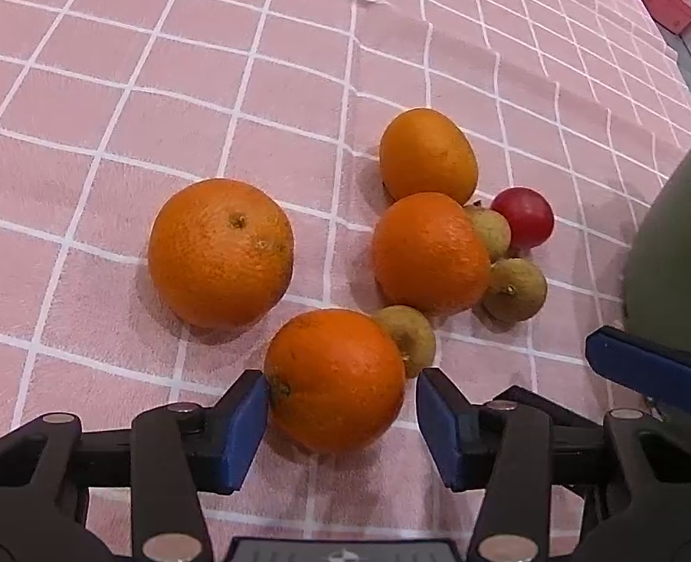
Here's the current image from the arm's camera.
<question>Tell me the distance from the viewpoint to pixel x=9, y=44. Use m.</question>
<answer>approx. 0.199 m</answer>
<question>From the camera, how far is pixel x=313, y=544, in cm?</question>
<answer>approx. 6.4 cm</answer>
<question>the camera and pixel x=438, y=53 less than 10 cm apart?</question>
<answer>nope</answer>
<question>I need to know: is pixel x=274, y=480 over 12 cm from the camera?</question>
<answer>yep</answer>
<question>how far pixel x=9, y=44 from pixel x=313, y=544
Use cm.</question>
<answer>approx. 23.5 cm</answer>
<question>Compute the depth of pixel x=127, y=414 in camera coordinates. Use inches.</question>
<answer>approx. 6.3 in</answer>
